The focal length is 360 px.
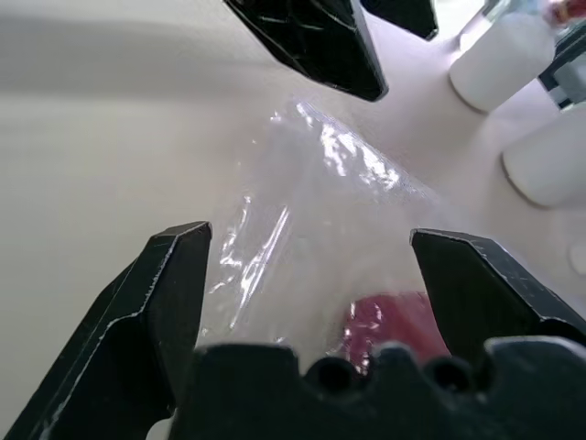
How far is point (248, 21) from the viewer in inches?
4.42

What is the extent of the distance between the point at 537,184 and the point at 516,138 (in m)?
0.075

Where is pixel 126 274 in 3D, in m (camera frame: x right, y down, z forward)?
(-0.030, 0.010, 0.067)

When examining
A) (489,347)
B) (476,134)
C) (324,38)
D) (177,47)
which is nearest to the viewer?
(489,347)

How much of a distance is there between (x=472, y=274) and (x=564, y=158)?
292mm

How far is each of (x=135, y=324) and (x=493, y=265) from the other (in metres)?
0.065

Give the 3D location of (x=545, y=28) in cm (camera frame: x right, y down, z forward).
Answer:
(21.5, -15.9, 29.9)

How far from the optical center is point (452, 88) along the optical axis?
360 mm

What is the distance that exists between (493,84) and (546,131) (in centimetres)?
6.7

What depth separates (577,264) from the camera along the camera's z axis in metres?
0.318

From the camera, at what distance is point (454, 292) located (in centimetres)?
8.1

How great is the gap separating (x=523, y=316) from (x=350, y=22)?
82mm

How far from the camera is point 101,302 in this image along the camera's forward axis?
61 mm

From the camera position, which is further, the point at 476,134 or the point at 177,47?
the point at 476,134

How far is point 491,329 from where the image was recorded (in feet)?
0.223

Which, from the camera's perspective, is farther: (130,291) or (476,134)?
(476,134)

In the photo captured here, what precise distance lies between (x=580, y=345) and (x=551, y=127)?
311 mm

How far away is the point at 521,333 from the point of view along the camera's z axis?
0.061m

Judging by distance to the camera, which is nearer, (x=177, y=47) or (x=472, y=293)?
(x=472, y=293)

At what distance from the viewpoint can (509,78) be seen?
32.8 centimetres

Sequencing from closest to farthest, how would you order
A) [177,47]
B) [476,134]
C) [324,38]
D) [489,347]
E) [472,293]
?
[489,347] < [472,293] < [324,38] < [177,47] < [476,134]

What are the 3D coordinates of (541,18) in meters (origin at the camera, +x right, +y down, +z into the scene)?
(0.211, -0.166, 0.297)

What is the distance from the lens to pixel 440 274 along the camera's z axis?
0.088 metres
